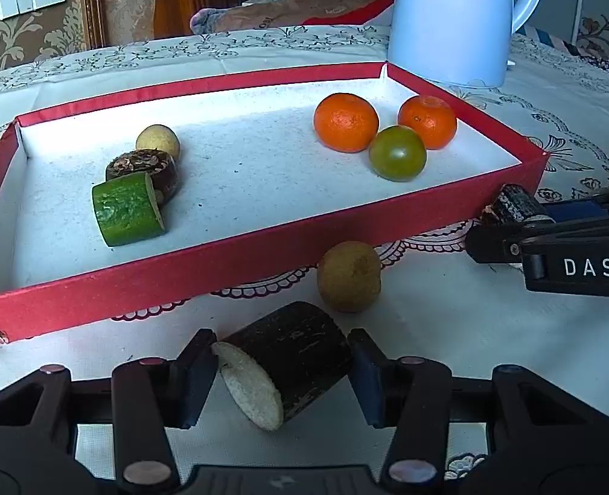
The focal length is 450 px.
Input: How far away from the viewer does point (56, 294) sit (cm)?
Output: 14.9 centimetres
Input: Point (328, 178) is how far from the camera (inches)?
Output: 10.7 inches
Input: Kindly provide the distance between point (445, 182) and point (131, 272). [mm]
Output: 202 millimetres
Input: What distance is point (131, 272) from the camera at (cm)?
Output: 15.9 centimetres
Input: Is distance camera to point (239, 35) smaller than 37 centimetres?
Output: no
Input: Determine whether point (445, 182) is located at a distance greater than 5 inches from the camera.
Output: yes
